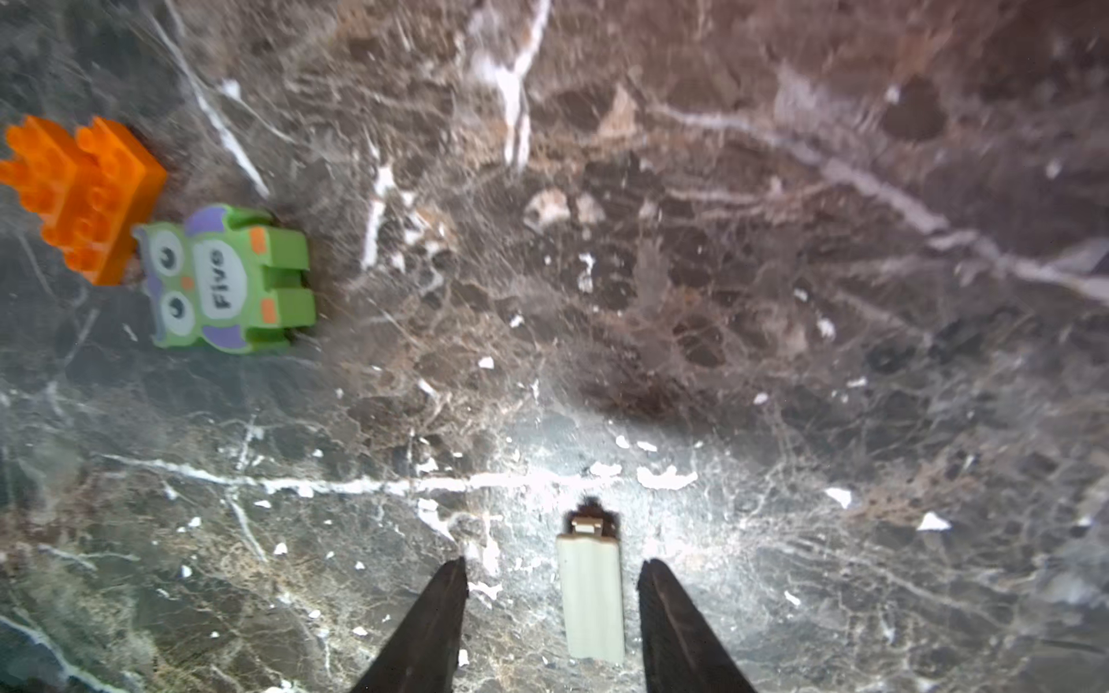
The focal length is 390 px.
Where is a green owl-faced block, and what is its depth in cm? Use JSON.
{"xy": [225, 265], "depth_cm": 15.3}
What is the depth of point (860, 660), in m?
0.140
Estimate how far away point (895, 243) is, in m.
0.119
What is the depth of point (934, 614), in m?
0.132
